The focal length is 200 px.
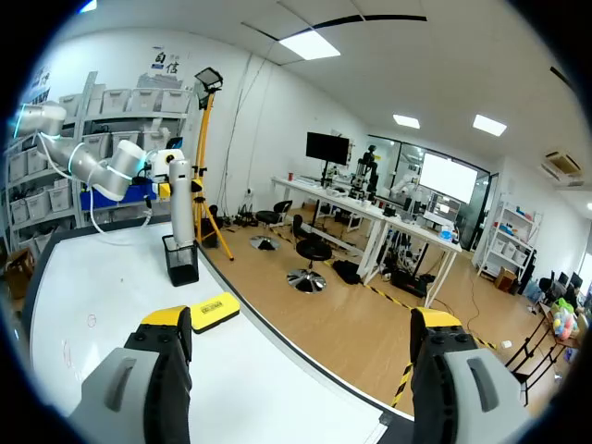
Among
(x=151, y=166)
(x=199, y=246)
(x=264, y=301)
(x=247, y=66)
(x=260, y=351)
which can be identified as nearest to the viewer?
(x=260, y=351)

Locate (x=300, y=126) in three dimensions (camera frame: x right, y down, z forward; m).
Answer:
(-0.014, -1.837, 3.253)

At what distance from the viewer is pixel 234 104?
2195 millimetres

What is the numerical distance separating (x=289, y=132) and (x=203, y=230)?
7.326 feet

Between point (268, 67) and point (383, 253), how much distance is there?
3.177m

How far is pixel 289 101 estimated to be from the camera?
112.47 inches

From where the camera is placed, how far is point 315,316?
139.0 centimetres

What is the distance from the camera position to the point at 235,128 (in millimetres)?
2378

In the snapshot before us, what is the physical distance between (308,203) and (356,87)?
2.575m

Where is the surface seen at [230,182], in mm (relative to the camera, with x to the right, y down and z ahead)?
(-1023, -638, 2673)

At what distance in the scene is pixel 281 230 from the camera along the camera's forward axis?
2.832m

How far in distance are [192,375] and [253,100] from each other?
120.49 inches

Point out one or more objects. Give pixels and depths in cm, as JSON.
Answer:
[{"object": "probe", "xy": [181, 199], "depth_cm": 34.4}, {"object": "holder", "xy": [181, 262], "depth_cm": 37.2}, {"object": "eraser", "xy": [214, 311], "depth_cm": 31.3}]

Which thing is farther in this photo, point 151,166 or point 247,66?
point 247,66

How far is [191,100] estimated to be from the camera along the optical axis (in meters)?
1.705

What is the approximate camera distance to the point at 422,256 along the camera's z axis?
191.1 centimetres

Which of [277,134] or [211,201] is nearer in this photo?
[211,201]

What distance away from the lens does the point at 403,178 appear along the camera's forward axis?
2536mm
